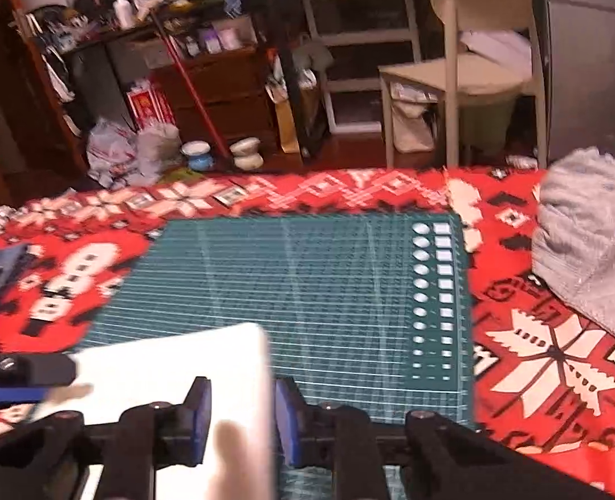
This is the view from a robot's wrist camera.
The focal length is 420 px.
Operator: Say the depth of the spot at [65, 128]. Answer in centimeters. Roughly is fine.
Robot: 179 cm.
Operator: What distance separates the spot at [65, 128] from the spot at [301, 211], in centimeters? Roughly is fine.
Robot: 189 cm.
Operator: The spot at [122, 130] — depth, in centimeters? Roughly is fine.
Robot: 201 cm.
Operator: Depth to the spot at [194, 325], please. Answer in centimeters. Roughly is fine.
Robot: 31 cm.
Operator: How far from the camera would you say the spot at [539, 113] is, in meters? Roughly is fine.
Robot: 0.98 m.
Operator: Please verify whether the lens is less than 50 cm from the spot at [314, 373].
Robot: Yes.
